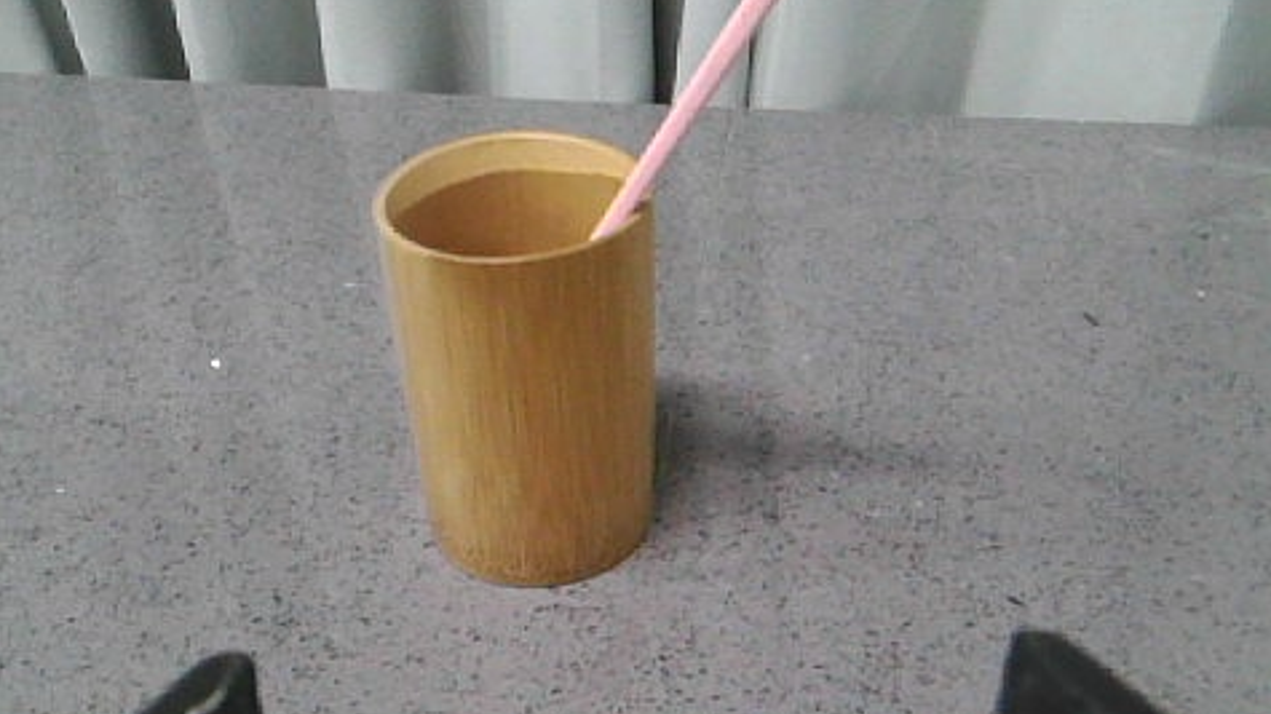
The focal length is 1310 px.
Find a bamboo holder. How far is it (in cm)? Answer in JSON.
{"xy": [523, 319], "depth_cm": 36.6}
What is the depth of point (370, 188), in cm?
65.7
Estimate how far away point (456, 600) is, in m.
0.433
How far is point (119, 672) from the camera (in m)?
0.411
